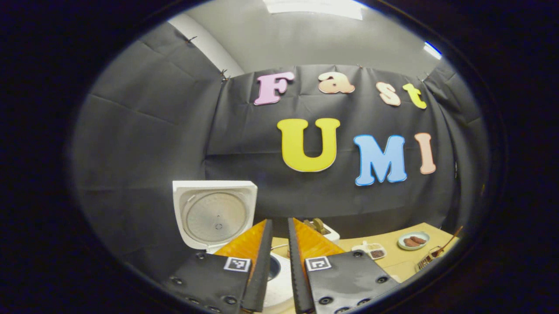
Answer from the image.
The z-distance from the camera to the spot at pixel x=358, y=83 is 31 inches.
Straight-line distance, the spot at pixel x=221, y=133 to the spot at pixel x=229, y=180: 16 inches.
Given the spot at pixel x=220, y=135 and the spot at pixel x=295, y=177, the farther one from the lens is the spot at pixel x=220, y=135.
